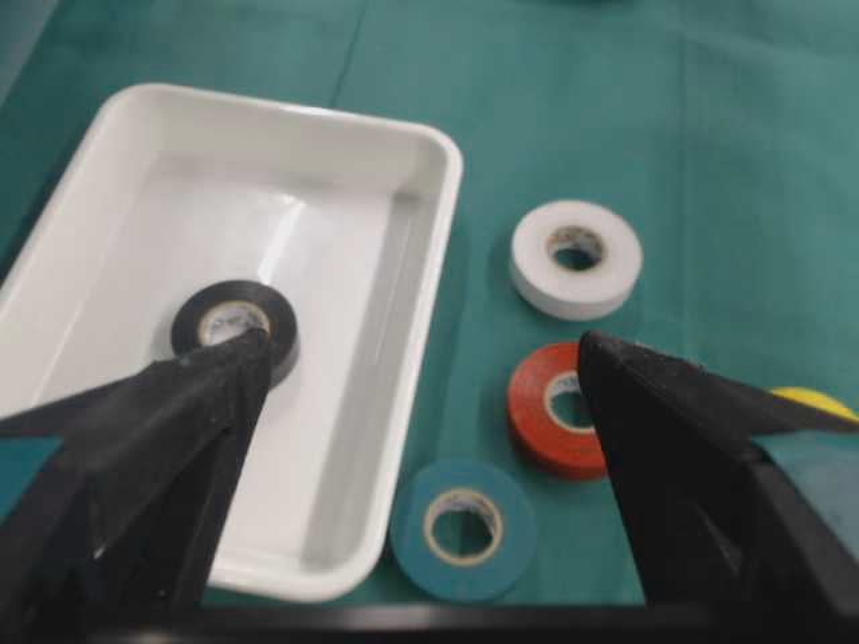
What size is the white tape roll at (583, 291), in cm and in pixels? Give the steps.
Actual size ≈ 7.4 cm
Edges: (513, 240), (635, 280)
Size in pixels = √((635 − 513)² + (280 − 240)²) = 128 px
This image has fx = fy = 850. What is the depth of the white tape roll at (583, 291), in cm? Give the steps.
Depth = focal length × actual size ÷ size in pixels = 850 × 7.4 ÷ 128 = 49.1 cm
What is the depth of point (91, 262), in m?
0.49
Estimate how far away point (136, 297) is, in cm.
48.8
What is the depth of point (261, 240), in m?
0.51
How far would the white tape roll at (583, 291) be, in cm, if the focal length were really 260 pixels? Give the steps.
Depth = focal length × actual size ÷ size in pixels = 260 × 7.4 ÷ 128 = 15.0 cm
